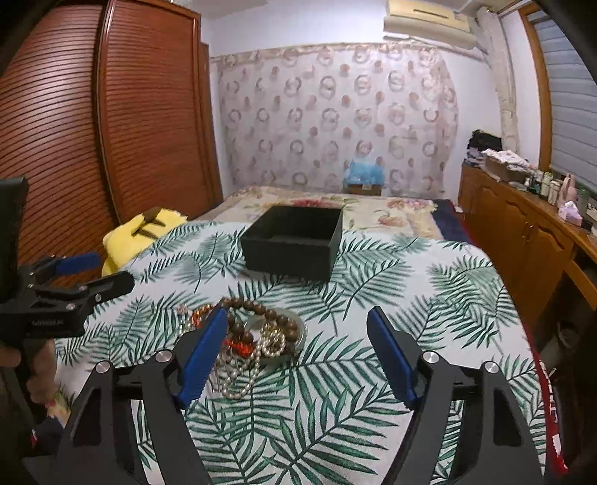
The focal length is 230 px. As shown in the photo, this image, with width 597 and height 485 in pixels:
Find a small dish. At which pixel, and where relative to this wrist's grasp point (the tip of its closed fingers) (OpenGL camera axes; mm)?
[302,341], offset (4, -54, -91)

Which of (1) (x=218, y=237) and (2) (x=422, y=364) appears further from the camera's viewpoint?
(1) (x=218, y=237)

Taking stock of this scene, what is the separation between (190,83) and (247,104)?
40.15 inches

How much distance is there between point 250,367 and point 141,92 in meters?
1.204

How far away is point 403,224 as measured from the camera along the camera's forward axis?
1.081 m

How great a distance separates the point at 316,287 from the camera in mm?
300

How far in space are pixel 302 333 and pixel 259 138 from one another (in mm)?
2229

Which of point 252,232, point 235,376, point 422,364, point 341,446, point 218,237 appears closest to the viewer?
point 422,364

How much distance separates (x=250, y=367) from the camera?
202mm

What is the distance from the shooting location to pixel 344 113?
178.1 centimetres

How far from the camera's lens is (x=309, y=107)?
1.812 meters

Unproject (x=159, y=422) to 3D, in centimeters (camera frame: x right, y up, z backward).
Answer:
(-3.8, -4.6, -4.1)

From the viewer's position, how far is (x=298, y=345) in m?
0.214

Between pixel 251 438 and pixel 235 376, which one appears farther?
pixel 235 376

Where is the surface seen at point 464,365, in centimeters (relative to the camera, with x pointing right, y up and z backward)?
(17.2, -11.7, -16.8)

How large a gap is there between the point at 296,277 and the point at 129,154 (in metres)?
0.971

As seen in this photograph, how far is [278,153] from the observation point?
6.917ft

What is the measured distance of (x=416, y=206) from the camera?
1254 mm
